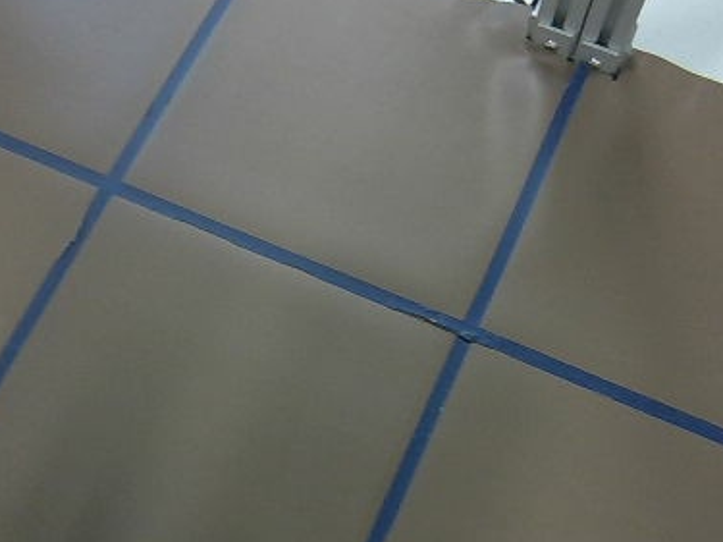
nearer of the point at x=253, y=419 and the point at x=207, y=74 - The point at x=253, y=419.
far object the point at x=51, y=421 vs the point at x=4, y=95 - The point at x=4, y=95.
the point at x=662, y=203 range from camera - 22 inches.
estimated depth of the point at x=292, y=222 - 22 inches.
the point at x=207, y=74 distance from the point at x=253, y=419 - 9 inches.
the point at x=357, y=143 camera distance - 23 inches.
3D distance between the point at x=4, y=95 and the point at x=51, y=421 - 9 inches.
